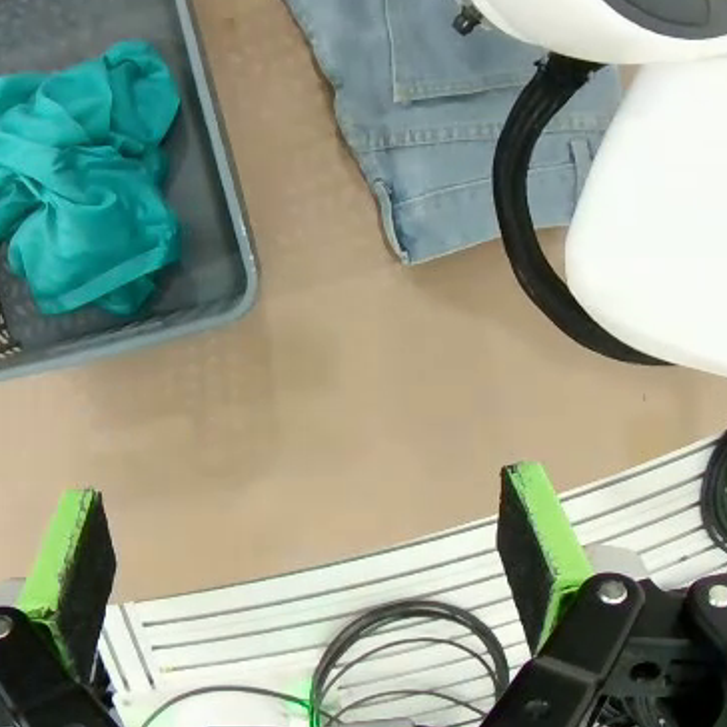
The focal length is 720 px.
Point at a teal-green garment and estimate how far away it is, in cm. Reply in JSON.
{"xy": [56, 162], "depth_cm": 39.9}
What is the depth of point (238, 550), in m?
0.523
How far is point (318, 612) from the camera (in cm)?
66.3
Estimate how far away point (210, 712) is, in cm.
67.3
